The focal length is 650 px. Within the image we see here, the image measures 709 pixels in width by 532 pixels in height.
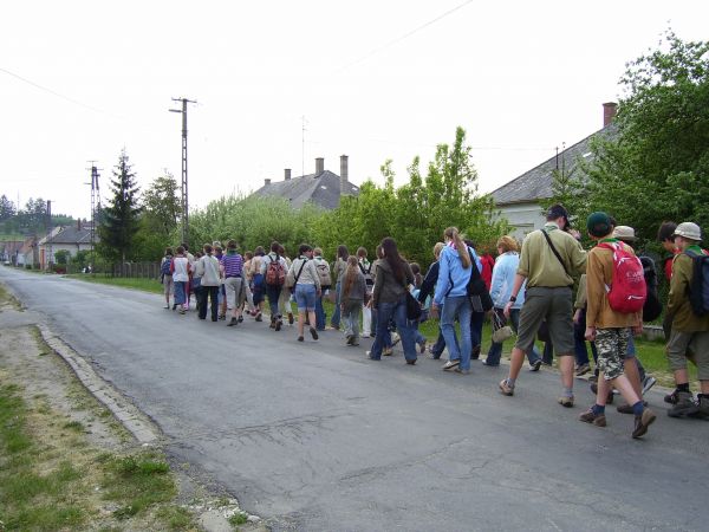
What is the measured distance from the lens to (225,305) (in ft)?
56.0

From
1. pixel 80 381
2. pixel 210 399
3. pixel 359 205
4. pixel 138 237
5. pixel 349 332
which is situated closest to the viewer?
pixel 210 399

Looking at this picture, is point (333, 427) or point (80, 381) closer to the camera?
point (333, 427)

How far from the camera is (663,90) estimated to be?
47.7 feet

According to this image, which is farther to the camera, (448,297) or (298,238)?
(298,238)

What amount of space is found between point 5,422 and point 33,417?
27 cm

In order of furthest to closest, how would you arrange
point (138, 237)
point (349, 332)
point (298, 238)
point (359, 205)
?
point (138, 237) > point (298, 238) > point (359, 205) > point (349, 332)

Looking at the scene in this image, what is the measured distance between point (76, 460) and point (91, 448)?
0.31 metres

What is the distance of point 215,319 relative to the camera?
53.9ft

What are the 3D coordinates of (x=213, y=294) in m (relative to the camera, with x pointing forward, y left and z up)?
(16.41, 3.54, -0.73)

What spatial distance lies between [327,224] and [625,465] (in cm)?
2111

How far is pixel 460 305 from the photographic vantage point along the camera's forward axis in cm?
909

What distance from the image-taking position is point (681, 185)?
13.7 metres

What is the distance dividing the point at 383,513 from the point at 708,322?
4.37 m

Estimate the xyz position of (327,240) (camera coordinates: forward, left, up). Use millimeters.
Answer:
(25562, 1039, 992)

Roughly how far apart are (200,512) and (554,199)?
50.7 feet

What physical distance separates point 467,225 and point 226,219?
24.7 m

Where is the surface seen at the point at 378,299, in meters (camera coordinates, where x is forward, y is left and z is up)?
(9.91, -0.37, -0.51)

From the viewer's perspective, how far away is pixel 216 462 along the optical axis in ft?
17.1

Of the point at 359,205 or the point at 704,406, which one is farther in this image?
the point at 359,205

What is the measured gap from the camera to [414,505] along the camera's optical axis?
421cm

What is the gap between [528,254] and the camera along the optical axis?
7043 mm

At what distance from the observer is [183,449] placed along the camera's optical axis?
5.57 m
